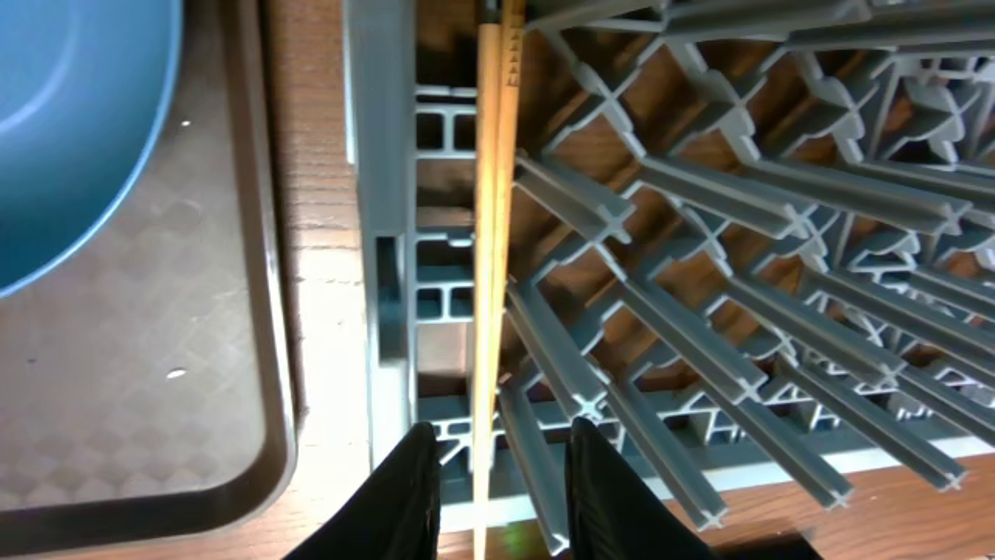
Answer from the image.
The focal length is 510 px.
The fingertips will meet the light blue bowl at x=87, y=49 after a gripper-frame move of 13.0 centimeters left, 7.1 centimeters up and 10.3 centimeters forward.
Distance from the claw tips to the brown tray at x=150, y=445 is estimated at 19.5 centimeters.
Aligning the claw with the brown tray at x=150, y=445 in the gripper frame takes 14.9 centimeters left and 8.5 centimeters down.
